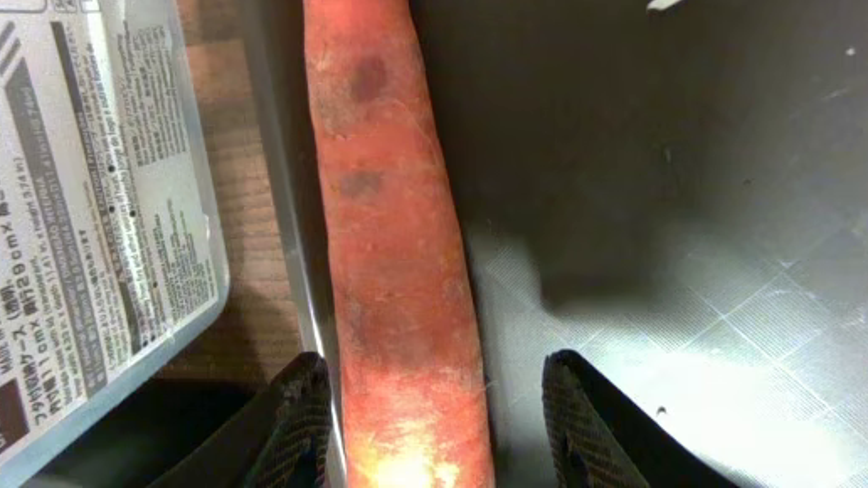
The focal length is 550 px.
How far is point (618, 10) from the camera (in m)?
0.09
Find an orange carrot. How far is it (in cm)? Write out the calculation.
Pixel: (416, 413)
Edge pixels: (322, 194), (446, 181)
Size in the image = √((446 - 322)² + (194 - 181)²) = 125 px
Physical size ≈ 2.1 cm
Depth = focal length × physical size / size in the image = 550 × 2.1 / 125 = 9.2 cm
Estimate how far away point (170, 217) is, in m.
0.11
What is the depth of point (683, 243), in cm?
9.7
